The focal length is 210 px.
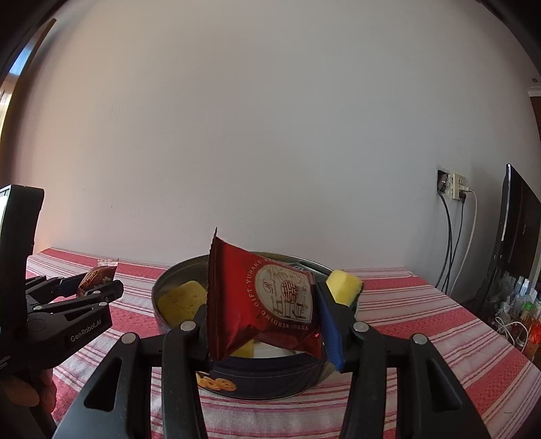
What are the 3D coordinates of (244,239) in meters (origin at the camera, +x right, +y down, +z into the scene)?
(-0.075, 0.032, 0.506)

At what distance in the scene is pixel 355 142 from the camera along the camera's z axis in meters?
0.459

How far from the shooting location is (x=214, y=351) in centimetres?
7.0

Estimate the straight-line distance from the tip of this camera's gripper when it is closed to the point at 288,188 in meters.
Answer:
0.375

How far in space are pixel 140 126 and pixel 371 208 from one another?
25.45 inches

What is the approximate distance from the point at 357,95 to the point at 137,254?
737 mm

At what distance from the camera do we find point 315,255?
521mm

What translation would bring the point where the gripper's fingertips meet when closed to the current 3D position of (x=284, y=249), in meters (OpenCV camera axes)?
(0.024, 0.019, 0.385)

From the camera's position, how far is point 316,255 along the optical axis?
522 mm

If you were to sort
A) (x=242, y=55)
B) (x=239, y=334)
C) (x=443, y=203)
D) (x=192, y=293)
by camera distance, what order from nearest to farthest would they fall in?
(x=239, y=334) < (x=192, y=293) < (x=242, y=55) < (x=443, y=203)

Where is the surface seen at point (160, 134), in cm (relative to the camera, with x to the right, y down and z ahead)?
(-28.6, -23.2, 42.5)

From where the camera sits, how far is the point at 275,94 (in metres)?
0.421

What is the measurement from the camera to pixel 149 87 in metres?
0.374

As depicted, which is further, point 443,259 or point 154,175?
point 443,259

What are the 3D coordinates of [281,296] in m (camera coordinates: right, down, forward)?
(0.003, 0.034, 0.098)

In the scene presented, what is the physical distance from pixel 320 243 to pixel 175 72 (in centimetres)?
58.8

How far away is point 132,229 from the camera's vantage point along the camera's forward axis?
0.467 metres

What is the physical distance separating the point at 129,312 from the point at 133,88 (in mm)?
551

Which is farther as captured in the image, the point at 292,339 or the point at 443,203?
the point at 443,203

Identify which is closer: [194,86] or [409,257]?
[194,86]

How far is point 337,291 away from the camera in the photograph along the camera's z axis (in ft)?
0.744

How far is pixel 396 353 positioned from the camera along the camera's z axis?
0.063 meters

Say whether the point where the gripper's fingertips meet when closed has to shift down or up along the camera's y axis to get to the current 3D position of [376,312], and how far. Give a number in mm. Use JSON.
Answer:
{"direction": "down", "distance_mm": 110}

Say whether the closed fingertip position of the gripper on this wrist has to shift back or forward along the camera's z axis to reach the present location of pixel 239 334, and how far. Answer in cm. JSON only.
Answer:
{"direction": "back", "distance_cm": 5.2}

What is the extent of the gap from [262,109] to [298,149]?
0.427 feet

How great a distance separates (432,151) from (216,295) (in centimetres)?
68.9

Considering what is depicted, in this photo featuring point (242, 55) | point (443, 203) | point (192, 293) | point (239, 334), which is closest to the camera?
point (239, 334)
